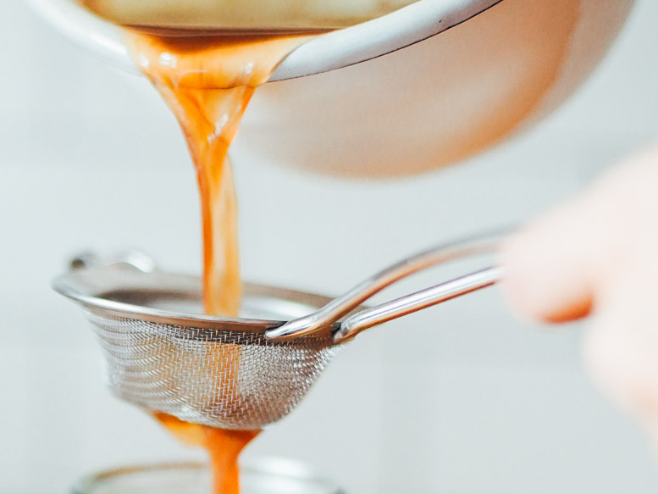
> Is the spot at pixel [629, 105] in front of the fine mesh sieve, as seen from the camera? Yes or no?
no
> How far off is the spot at pixel [207, 373] from whoever took this picture? Give it in metres.
0.550
> Please report the distance between the lens and the spot at pixel [561, 487]. Give it in metres.
0.943
> Quick one: depth of the spot at pixel [442, 400]? Give it in metres.
0.947
> How far apart are the fine mesh sieve at [247, 343] and the spot at pixel [561, 487] in real space, point to point? Give it in metres.
0.426
